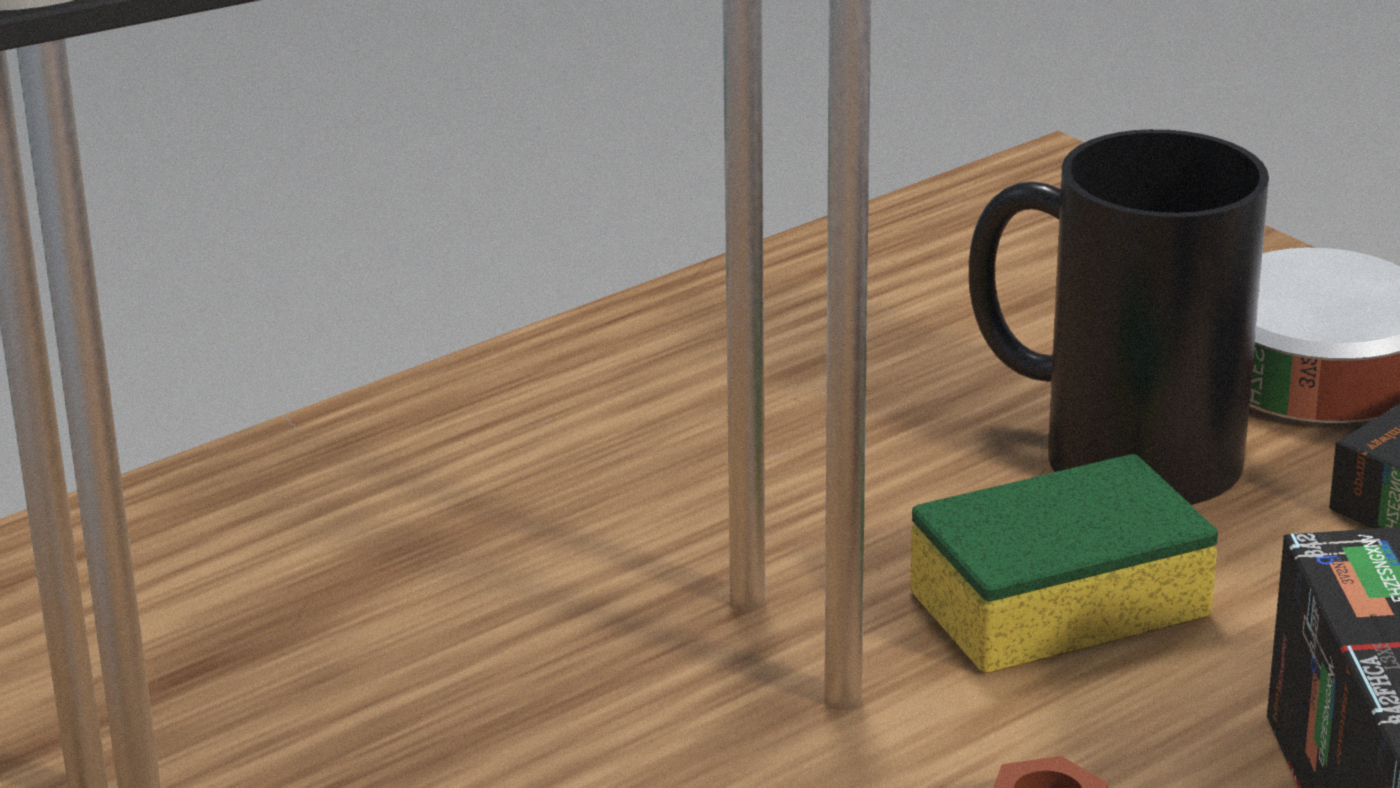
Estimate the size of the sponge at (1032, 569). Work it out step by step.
Real span ~ 10.0 cm
Endpoints: (917, 597), (1214, 527)
Span in the image = sqrt((1214 - 917)**2 + (597 - 527)**2) = 305 px
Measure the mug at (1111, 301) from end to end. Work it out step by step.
Real span ~ 11.7 cm
Endpoints: (1098, 461), (1126, 131)
Span in the image = sqrt((1126 - 1098)**2 + (461 - 131)**2) = 331 px
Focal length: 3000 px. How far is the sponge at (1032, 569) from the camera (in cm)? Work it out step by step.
Depth = focal length * real span / span in the image = 3000 * 10.0 / 305 = 98.4 cm
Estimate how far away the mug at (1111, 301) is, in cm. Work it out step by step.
Depth = focal length * real span / span in the image = 3000 * 11.7 / 331 = 106.0 cm
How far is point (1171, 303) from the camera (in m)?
1.01
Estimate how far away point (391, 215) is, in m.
3.30
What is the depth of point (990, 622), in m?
0.95
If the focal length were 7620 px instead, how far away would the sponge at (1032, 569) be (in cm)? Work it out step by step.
Depth = focal length * real span / span in the image = 7620 * 10.0 / 305 = 249.8 cm
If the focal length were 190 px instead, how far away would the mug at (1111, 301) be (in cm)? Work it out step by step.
Depth = focal length * real span / span in the image = 190 * 11.7 / 331 = 6.7 cm
